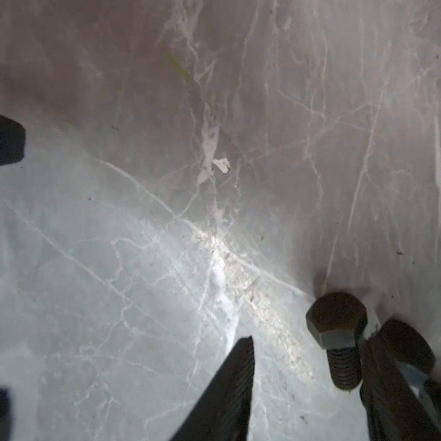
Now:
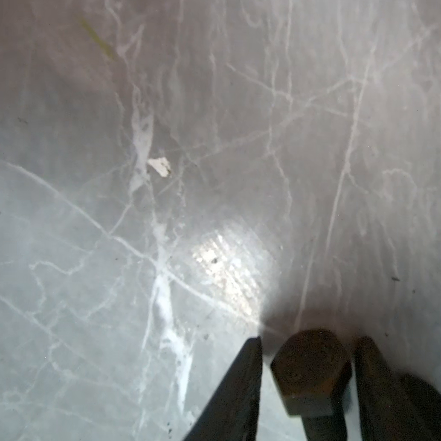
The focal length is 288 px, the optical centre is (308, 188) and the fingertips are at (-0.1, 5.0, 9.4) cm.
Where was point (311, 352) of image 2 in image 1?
[337, 306]
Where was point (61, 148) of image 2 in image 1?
[144, 149]
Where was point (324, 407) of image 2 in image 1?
[349, 341]
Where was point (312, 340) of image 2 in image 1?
[337, 298]
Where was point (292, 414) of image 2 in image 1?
[322, 346]
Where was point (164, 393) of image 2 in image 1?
[215, 346]
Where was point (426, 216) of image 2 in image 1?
[423, 205]
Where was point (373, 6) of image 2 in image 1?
[386, 53]
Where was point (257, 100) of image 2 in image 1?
[299, 117]
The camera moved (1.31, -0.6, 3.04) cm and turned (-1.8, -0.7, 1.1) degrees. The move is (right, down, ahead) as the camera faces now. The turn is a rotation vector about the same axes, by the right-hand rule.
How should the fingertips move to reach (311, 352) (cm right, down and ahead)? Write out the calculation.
Match in image 1: (337, 306)
Lens distortion: small
Without the rotation = (337, 306) rotated by (1.8, 0.7, -1.1) degrees = (342, 295)
Disparity in y = 295 - 352 = -57 px
Pixels from centre = 295 - 188 = 107 px
Depth = (focal length * move down - pixels from centre * move ahead) / disparity = (288 * (-0.6) - 107 * 3.04) / (-57) = (-172.8 - 325.28) / (-57) = -498.08 / (-57) = 8.7 cm
Right of the camera ~ 0.1 cm
Down from the camera ~ 4.7 cm
From the fingertips = (right, down, depth) - fingertips = (0.1, 4.7, 8.7) - (-0.1, 5.0, 9.4) = (0.2, -0.3, -0.7) cm
If I closed now, would that point be between the fingertips? yes
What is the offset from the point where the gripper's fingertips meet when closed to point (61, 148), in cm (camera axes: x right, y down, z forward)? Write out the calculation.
Match in image 1: (144, 149)
Lens distortion: small
Without the rotation = (144, 149) rotated by (1.8, 0.7, -1.1) degrees = (147, 143)
Disparity in x = 147 - 61 = 86 px
Pixels from centre = 147 - 308 = -161 px
Depth = (focal length * move right - pixels from centre * move ahead) / disparity = (288 * 1.31 - (-161) * 3.04) / 86 = (377.28 - (-489.44)) / 86 = 866.72 / 86 = 10.1 cm
Right of the camera = (x - centre x) * depth / focal length = (61 - 308) * 10.1 / 288 = -8.7 cm
Down from the camera = (y - centre y) * depth / focal length = (148 - 188) * 10.1 / 288 = -1.4 cm
From the fingertips = (right, down, depth) - fingertips = (-8.7, -1.4, 10.1) - (-0.1, 5.0, 9.4) = (-8.6, -6.4, 0.7) cm
If I closed now, would that point be between the fingertips? no
